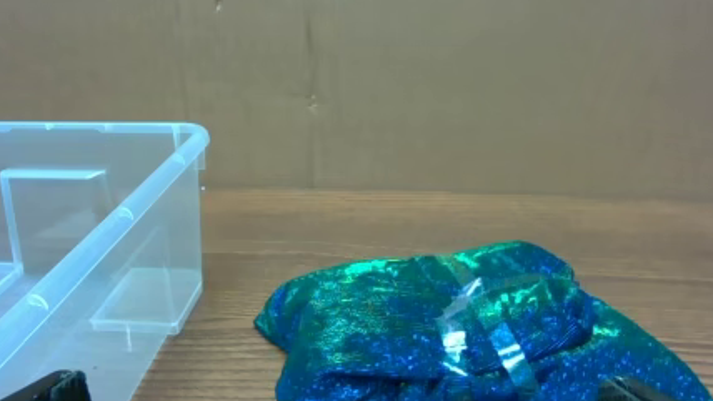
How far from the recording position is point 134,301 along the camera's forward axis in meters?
0.33

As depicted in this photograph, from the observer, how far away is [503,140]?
2.012 ft

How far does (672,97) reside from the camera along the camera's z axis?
58.2cm

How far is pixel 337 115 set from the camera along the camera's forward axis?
0.62 metres

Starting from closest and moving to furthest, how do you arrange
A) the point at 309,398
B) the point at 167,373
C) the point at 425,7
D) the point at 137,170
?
the point at 309,398 → the point at 167,373 → the point at 137,170 → the point at 425,7

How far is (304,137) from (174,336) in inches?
11.75

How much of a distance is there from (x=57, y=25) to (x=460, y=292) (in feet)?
1.77

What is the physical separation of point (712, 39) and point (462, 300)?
427 mm

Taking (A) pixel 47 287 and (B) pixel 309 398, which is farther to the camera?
(B) pixel 309 398

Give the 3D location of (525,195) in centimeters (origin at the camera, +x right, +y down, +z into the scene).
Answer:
(19.4, -0.6, 62.6)

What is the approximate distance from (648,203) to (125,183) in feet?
1.77

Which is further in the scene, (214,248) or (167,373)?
(214,248)

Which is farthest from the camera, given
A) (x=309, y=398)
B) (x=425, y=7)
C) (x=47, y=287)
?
(x=425, y=7)

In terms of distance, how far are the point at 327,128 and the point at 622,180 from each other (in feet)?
1.12

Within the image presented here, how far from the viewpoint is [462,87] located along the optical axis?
594 millimetres

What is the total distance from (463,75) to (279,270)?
29.1cm

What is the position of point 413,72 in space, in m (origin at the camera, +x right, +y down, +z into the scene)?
(0.062, -0.140, 0.592)

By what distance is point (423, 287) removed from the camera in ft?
1.21

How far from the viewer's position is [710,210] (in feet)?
1.93

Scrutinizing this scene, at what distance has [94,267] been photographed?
0.794 ft

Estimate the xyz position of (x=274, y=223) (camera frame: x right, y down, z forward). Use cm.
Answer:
(-8.7, 2.4, 56.4)

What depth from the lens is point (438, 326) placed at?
0.33 m

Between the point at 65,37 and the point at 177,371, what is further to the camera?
the point at 65,37
